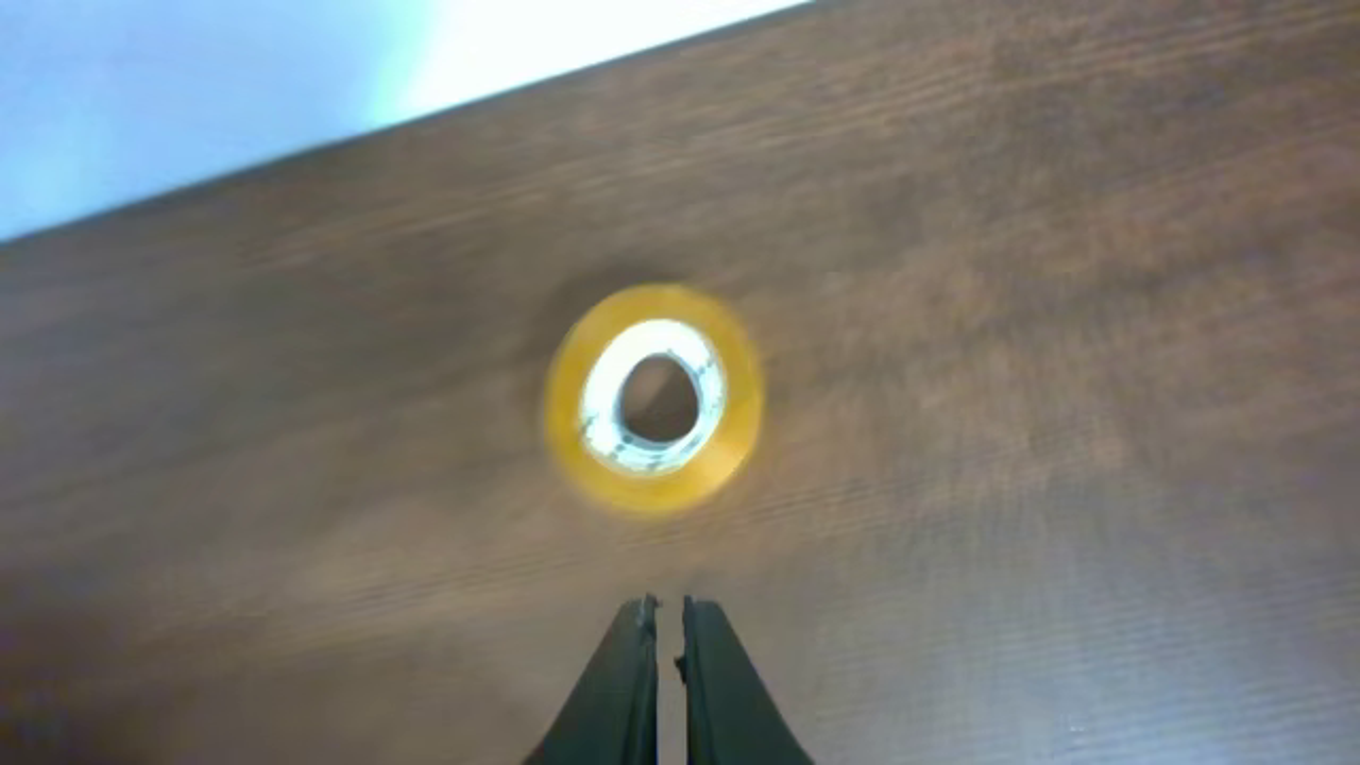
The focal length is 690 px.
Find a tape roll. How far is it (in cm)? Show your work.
Position in the image: (649, 477)
Edge pixels: (619, 508), (692, 289)
Span in pixels = sqrt((692 - 619)**2 + (508 - 289)**2) = 231 px
Actual span ~ 6.0 cm
Distance from the camera = focal length * actual span / span in pixels = 690 * 6.0 / 231 = 17.9 cm
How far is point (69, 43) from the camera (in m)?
0.216
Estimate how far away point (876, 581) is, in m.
0.174
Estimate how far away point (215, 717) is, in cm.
19.2
